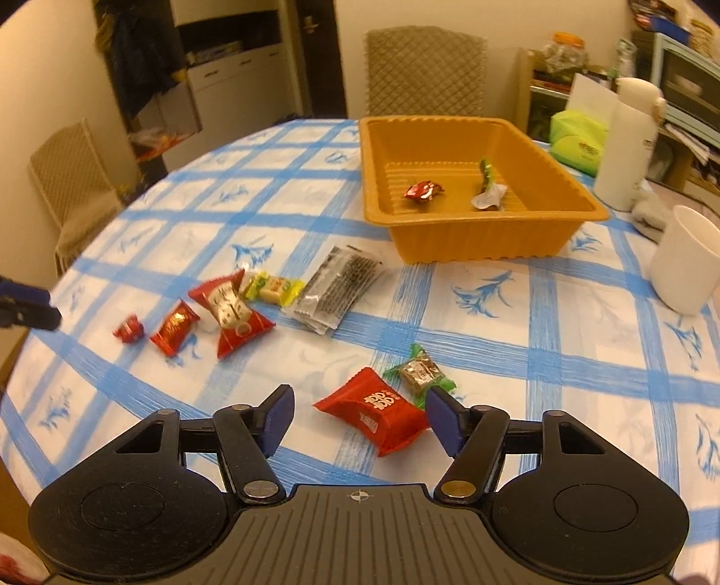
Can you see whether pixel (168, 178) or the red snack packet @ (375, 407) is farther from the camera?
Pixel (168, 178)
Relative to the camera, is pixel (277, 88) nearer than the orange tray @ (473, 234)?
No
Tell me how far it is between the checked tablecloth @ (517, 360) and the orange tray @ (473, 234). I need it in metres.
0.106 metres
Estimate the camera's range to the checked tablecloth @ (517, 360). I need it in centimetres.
22.4 centimetres
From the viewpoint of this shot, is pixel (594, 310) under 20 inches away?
Yes
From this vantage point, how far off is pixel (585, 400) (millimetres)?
195 millimetres
